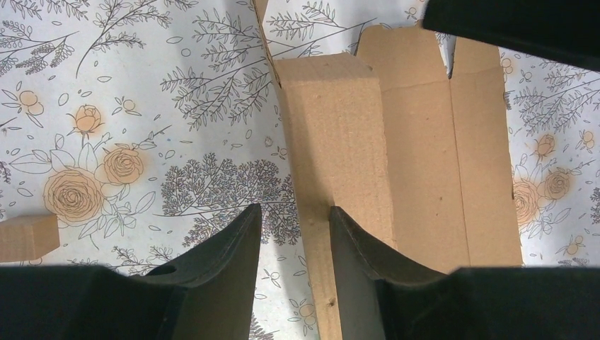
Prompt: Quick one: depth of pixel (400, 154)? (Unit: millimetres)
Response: 249 millimeters

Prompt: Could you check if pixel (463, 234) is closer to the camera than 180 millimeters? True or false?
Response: False

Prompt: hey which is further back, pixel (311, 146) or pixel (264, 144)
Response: Pixel (264, 144)

